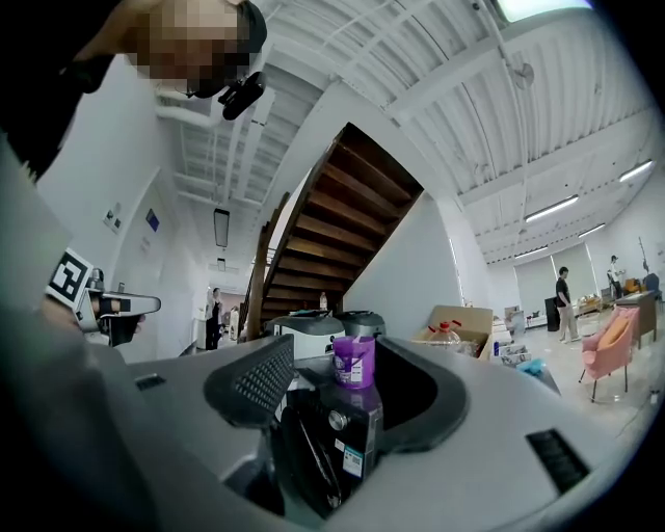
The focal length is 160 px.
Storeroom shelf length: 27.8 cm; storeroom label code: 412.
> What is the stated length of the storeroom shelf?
The stated length of the storeroom shelf is 27.8 cm.
> How far away from the viewer does point (278,137) sit? Report lengths in m. No need to be exact.
That's 1.2 m.
> I'm trying to figure out how much farther back point (193,227) is than point (423,255). Any idea? Report lengths in m. No need to be exact.
Point (193,227) sits 0.7 m further back.
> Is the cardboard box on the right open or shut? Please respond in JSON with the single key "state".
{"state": "open"}
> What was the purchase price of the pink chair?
The purchase price of the pink chair cannot be determined from the photo.
> Compare the depth of point (349,194) and the tub at (353,360); which is closer to the camera?
The tub at (353,360) is closest.
> I need to know which of point (473,248) and point (262,154) is farther from the camera.
The farther one is point (473,248).
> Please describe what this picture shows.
The picture is a wide-angle view, from a camera close to a gripper, of a bright white room with a wooden staircase, a purple container near the gripper, several people and various furnishings.
